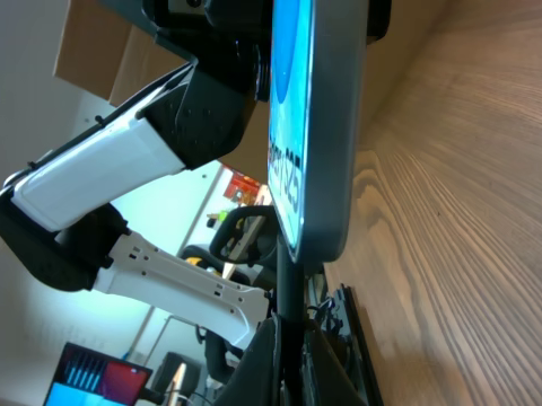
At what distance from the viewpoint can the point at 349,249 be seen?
2.271 ft

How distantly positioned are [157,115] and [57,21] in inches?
97.74

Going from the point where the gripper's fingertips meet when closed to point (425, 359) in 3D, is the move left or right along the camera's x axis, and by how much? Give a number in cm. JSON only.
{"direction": "right", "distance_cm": 16.7}

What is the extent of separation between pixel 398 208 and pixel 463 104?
0.619 feet

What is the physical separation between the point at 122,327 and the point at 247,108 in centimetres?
323.1

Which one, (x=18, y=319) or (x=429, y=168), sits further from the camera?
(x=18, y=319)

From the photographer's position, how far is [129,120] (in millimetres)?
270

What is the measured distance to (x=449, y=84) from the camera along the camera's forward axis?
1.997 feet

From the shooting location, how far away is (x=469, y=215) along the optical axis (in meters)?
0.430

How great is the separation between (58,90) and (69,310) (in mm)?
1702

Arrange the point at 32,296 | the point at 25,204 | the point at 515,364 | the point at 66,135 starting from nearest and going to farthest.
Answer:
the point at 515,364 → the point at 25,204 → the point at 66,135 → the point at 32,296

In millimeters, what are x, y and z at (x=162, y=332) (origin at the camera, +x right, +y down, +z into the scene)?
(-902, 1078, 3099)

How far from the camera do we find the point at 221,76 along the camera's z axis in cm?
23.7

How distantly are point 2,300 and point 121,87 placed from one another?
110.88 inches

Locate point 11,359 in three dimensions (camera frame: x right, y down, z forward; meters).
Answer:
(-2.138, 1.295, 3.127)

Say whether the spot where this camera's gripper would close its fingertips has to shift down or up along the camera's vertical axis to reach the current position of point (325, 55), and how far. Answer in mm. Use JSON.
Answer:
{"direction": "up", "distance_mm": 53}

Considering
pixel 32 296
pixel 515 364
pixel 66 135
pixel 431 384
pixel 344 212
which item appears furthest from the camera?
pixel 32 296

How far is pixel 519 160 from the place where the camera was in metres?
0.392

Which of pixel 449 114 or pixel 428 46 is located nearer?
pixel 449 114

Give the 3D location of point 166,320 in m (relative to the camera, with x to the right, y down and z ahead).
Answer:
(-0.857, 0.976, 3.072)

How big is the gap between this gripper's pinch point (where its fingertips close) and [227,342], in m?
0.396

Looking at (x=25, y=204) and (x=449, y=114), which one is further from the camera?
(x=449, y=114)

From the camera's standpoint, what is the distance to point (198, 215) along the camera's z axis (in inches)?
104.52

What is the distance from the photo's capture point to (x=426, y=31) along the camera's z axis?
0.797m

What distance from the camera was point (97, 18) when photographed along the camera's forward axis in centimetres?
87.3

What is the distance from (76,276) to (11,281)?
120.83 inches

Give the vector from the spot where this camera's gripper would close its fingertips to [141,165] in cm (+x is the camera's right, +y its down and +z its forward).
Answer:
(-10.5, -6.4, 19.7)
